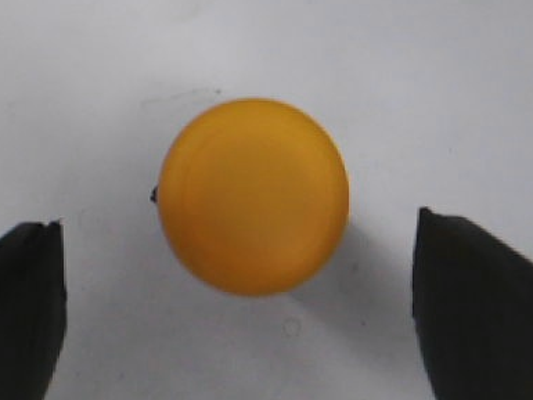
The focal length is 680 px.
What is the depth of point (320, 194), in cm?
13.5
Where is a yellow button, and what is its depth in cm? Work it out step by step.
Pixel: (254, 177)
Endpoints: (252, 100), (252, 294)
Span in the image = 294 - 100 = 194 px
Real span ≈ 3.8 cm
Distance = focal length × real span / span in the image = 680 × 3.8 / 194 = 13.3 cm
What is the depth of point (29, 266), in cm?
10.1
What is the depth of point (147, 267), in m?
0.20
